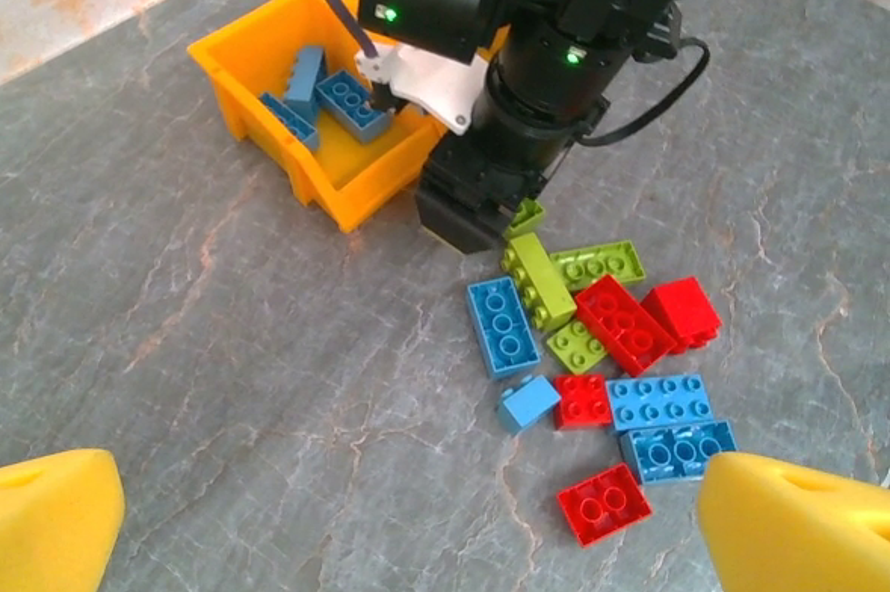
### If the gripper's fingertips can travel only 50 cm, is the blue lego @ x=523, y=403 within reach?
yep

### Determine whether the gripper lies to the right or left of the light blue plastic brick @ x=661, y=453 in image coordinates.
left

